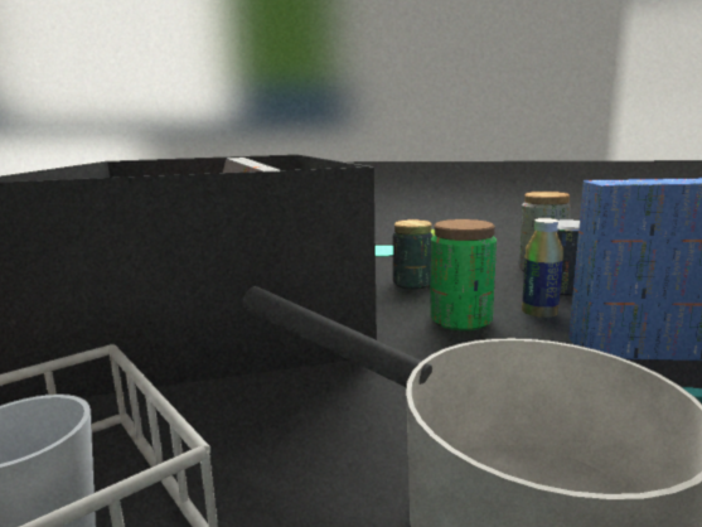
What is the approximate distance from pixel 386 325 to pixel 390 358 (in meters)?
0.311

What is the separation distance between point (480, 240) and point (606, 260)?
144mm

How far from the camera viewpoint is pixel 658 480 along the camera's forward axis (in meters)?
0.308

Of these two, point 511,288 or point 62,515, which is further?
point 511,288

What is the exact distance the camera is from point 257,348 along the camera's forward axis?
0.520m

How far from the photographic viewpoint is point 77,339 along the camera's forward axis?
18.59 inches

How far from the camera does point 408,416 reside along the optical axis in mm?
284

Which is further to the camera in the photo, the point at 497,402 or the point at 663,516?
the point at 497,402

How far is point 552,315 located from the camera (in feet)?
2.178

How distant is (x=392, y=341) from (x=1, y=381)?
0.398 m

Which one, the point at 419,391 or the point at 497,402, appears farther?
the point at 497,402

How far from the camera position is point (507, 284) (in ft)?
2.672

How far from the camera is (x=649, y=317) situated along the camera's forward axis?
20.41 inches

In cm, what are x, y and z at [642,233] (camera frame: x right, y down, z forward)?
(30.7, -3.1, 49.7)

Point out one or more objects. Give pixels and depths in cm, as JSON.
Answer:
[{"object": "bottle", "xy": [542, 270], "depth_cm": 64.7}, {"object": "pot", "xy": [542, 440], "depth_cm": 37.8}, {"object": "jar", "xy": [463, 274], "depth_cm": 59.9}]

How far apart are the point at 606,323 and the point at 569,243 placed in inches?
8.98

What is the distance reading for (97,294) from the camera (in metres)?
0.466

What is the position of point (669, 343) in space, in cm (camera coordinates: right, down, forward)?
(35.4, 8.9, 52.3)
